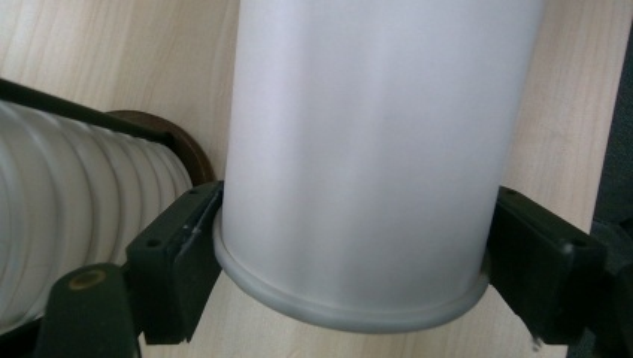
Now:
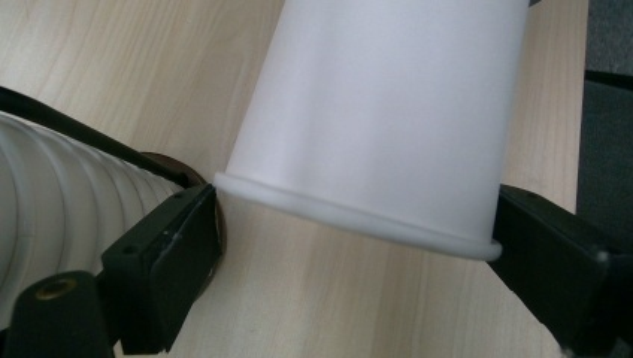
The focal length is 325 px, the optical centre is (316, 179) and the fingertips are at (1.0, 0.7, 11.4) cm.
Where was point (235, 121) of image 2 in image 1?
[222, 72]
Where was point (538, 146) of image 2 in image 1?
[566, 95]
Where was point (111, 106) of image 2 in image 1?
[87, 59]
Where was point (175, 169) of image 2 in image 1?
[159, 128]
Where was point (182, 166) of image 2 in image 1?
[168, 124]
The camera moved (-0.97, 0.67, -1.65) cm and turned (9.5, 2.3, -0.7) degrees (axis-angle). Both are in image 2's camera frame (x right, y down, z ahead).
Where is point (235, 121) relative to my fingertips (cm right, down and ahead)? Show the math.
Same point in image 1: (222, 72)
Lens distortion: small
Corrected for the turn = (222, 72) rotated by (-9.5, -2.3, 0.7) degrees = (213, 127)
Shift in x = 213 − 235 = -22 px
Pixels from centre = 213 − 316 = -103 px
Depth = (focal length × move right − pixels from centre × move ahead) / shift = (325 × (-0.97) − (-103) × (-1.65)) / (-22) = (-315.25 − 169.95) / (-22) = -485.2 / (-22) = 22.1 cm
Right of the camera = (x − centre x) × depth / focal length = (235 − 316) × 22.1 / 325 = -5.5 cm
Down from the camera = (y − centre y) × depth / focal length = (121 − 179) × 22.1 / 325 = -3.9 cm
Offset = (right, down, depth) − fingertips = (-5.5, -3.9, 22.1) − (1.0, 0.7, 11.4) = (-6.5, -4.6, 10.7) cm
Between the fingers? no
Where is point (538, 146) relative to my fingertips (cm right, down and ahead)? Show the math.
Same point in image 1: (566, 95)
Lens distortion: small
Corrected for the turn = (566, 95) rotated by (-9.5, -2.3, 0.7) degrees = (540, 155)
Shift in y = 155 − 146 = 9 px, too small to triangulate
Depth ≈ 21.0 cm
Right of the camera = (x − centre x) × depth / focal length = (538 − 316) × 21.0 / 325 = 14.3 cm
Down from the camera = (y − centre y) × depth / focal length = (146 − 179) × 21.0 / 325 = -2.1 cm
Offset = (right, down, depth) − fingertips = (14.3, -2.1, 21.0) − (1.0, 0.7, 11.4) = (13.3, -2.8, 9.6) cm
Between the fingers? no
